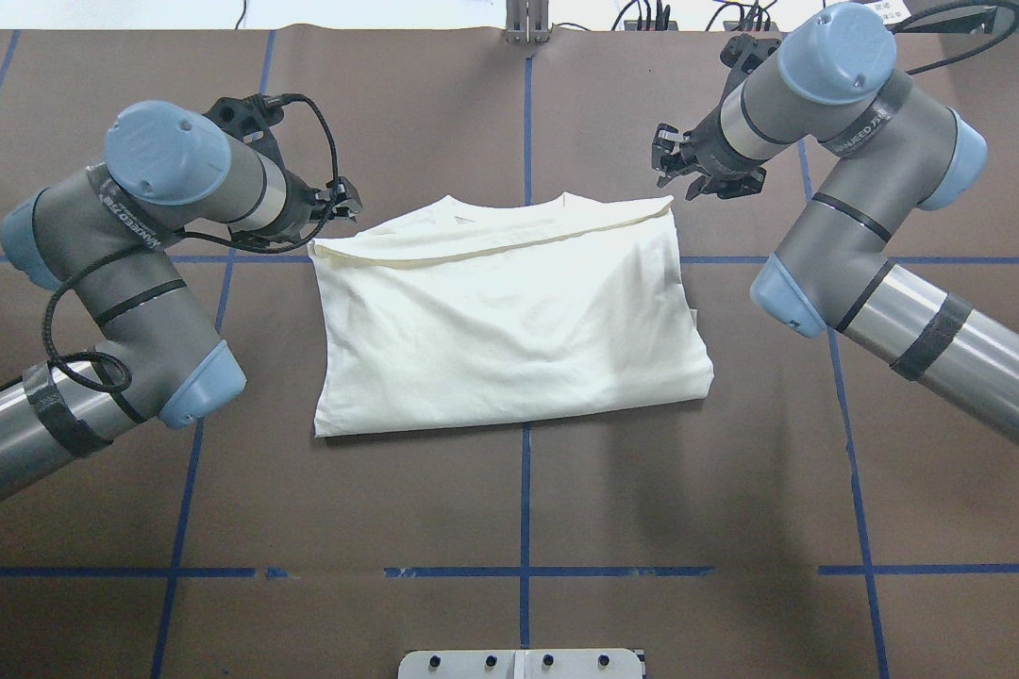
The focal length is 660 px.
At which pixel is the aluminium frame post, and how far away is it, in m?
(526, 21), 0.991 m
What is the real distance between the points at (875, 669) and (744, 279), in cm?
48.3
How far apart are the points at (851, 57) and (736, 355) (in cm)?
42.9
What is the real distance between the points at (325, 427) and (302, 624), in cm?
22.0
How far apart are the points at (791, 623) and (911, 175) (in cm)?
49.6
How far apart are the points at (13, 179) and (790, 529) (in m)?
1.15
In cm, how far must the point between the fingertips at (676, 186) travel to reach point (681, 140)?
11.4
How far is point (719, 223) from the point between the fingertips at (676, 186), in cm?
13.5
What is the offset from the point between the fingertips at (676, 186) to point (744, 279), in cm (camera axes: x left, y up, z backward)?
-10.7, -11.0, -7.0
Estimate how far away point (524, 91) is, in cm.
99.6
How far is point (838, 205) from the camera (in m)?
0.56
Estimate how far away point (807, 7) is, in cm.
120.5
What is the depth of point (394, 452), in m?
0.81
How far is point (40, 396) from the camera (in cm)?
50.5
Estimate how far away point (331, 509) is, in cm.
78.1
